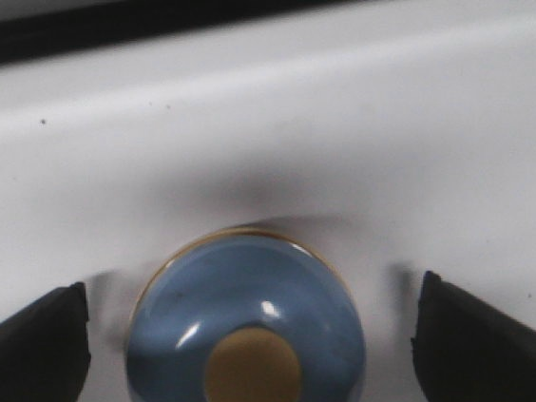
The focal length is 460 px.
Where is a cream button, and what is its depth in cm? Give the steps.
Pixel: (253, 378)
Edges: (204, 379), (301, 379)
Apparent size = 301 − 204 = 97 px
Real size ≈ 2.0 cm
Depth = focal length × real size / apparent size = 460 × 2.0 / 97 = 9.5 cm
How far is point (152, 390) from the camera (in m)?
0.103
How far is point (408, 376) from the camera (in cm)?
14.0
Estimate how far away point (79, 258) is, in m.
0.140
